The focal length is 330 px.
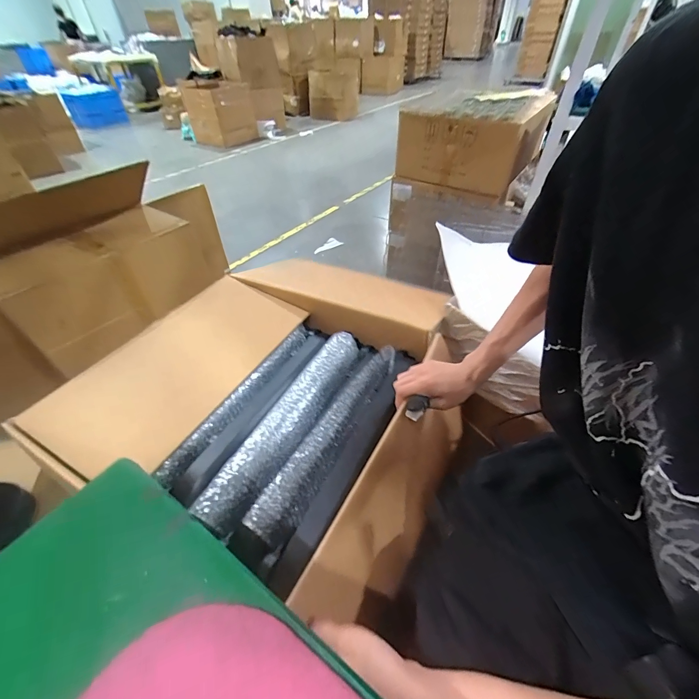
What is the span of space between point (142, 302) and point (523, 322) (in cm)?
106.2

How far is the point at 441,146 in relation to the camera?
1.29m

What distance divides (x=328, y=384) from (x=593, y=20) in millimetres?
1211

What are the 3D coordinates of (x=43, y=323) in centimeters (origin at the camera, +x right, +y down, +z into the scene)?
(-80.2, -6.8, 87.0)

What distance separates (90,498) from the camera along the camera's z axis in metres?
0.21

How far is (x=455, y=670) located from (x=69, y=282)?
1116mm

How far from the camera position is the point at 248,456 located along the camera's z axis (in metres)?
0.53

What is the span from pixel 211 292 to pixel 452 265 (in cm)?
60.1

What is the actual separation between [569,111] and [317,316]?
106.2cm

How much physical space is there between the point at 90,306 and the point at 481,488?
106.5 centimetres

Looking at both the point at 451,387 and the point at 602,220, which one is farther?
the point at 451,387

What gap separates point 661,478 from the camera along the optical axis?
0.22m

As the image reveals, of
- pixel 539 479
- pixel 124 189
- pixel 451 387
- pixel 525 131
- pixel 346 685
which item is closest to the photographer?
pixel 346 685

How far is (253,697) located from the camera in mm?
140

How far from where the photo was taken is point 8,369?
1.00 m

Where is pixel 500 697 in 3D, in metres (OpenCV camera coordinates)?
(0.118, 0.271, 0.259)

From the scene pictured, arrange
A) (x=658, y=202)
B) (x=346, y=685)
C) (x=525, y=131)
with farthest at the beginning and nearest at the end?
(x=525, y=131)
(x=658, y=202)
(x=346, y=685)

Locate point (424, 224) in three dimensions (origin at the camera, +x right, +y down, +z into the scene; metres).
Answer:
(0.323, -0.541, 1.433)

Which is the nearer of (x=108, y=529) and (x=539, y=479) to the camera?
(x=108, y=529)

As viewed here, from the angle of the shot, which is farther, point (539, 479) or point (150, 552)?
point (539, 479)

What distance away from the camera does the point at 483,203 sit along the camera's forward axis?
4.394 ft

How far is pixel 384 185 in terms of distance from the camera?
2563 millimetres

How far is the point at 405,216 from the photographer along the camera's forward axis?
147.8cm
